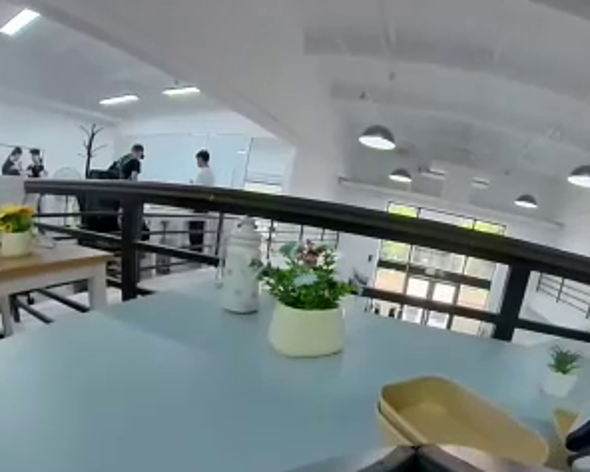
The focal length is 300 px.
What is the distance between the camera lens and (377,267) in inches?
233.71

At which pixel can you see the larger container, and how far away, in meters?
(461, 419), 0.255 meters

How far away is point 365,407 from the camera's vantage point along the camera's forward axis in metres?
0.328

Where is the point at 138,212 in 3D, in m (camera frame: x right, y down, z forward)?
(-0.618, -0.105, 1.244)

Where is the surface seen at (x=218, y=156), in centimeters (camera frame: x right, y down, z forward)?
(-142.5, -145.2, 586.6)

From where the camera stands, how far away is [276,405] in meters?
0.334

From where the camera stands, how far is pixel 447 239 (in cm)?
71.4

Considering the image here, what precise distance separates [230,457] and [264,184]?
591.0cm

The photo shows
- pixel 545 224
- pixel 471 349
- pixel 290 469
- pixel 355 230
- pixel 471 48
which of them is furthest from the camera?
pixel 545 224

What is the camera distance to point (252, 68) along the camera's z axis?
12.777 ft

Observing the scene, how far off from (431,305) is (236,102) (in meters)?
3.928

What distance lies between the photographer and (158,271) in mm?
3682

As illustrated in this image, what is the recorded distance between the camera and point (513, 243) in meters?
0.649

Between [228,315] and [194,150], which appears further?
[194,150]

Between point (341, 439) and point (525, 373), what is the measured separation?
0.404m

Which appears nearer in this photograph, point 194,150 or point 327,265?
point 327,265

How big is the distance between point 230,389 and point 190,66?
364.0cm

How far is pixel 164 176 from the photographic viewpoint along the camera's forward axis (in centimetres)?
556.0
